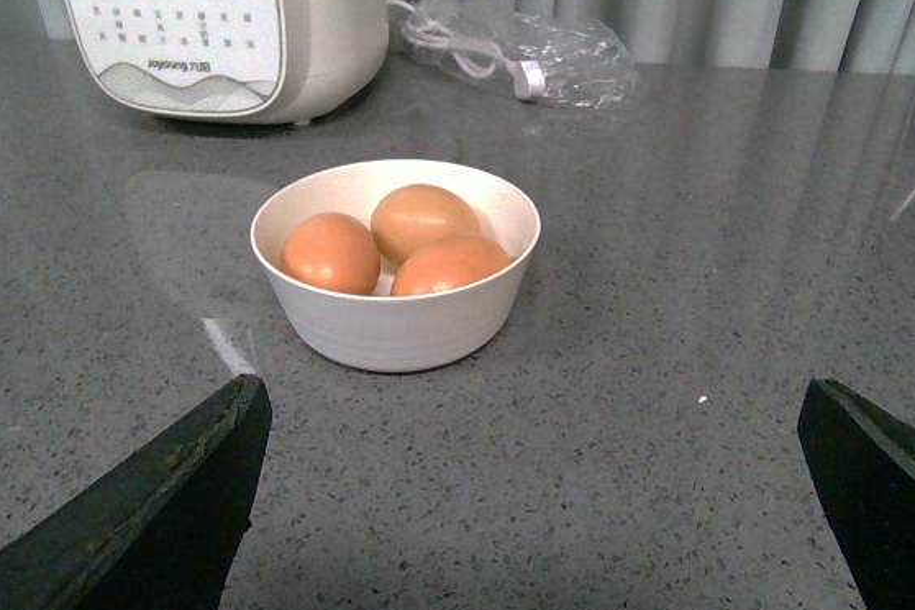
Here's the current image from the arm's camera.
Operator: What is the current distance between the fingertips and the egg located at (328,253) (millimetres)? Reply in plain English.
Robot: 173 millimeters from the fingertips.
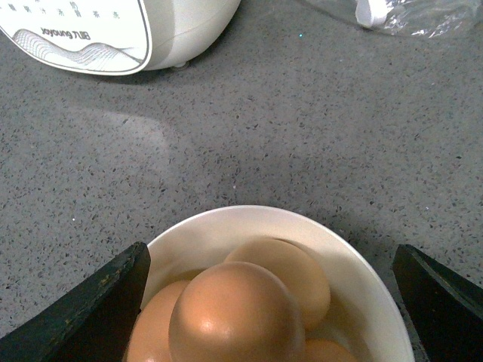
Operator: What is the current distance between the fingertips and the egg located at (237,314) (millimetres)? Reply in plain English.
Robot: 27 millimeters from the fingertips.
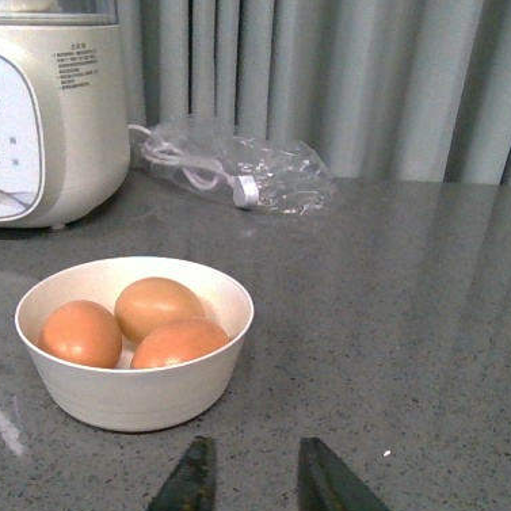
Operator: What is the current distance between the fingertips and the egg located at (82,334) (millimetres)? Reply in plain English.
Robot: 174 millimeters from the fingertips.
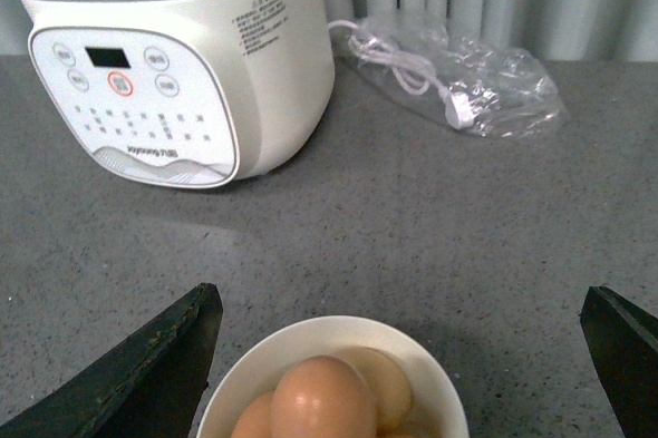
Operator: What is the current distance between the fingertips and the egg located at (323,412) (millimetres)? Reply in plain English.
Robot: 89 millimeters from the fingertips.
